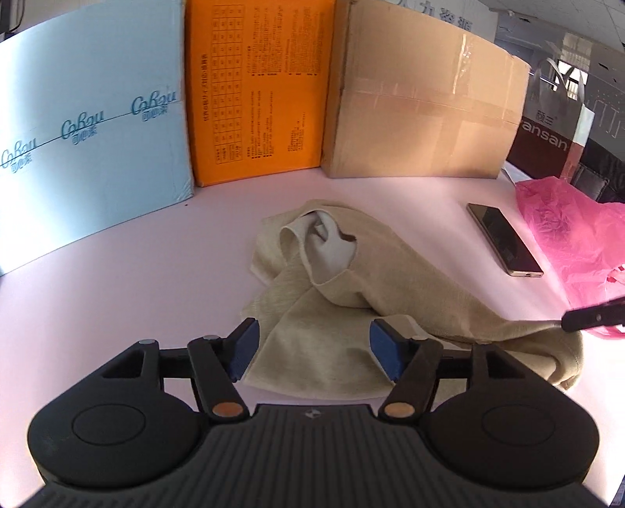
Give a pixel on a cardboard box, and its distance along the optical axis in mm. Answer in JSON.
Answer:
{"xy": [422, 98], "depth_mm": 366}

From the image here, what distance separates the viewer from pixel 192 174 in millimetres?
348

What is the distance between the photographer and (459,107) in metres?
0.39

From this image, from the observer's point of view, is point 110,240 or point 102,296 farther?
point 110,240

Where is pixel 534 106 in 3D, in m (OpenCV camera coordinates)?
(0.583, -0.393, 0.524)

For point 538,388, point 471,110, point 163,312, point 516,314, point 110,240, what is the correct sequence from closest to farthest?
point 538,388
point 163,312
point 516,314
point 110,240
point 471,110

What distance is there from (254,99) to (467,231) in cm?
33.9

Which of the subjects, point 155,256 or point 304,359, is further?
point 155,256

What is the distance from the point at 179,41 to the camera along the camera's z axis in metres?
0.23

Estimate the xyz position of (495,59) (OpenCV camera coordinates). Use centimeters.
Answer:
(31.4, -33.8, 34.1)

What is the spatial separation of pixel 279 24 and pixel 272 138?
166 mm

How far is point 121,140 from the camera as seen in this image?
0.25 m

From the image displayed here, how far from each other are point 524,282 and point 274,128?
1.293ft

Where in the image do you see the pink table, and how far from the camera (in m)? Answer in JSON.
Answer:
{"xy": [117, 297], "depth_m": 0.229}

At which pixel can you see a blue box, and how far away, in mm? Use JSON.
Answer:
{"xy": [90, 129], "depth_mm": 222}

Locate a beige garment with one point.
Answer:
(352,281)

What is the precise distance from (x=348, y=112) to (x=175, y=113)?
0.22m

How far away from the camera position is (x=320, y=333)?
19.5 cm

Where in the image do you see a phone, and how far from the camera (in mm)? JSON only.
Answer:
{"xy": [504, 238], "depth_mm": 346}

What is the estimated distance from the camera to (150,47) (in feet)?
0.69

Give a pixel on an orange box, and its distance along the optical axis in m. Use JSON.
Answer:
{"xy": [254, 90], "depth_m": 0.333}

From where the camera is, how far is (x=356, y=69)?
31.8 cm

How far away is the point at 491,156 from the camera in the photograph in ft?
1.58
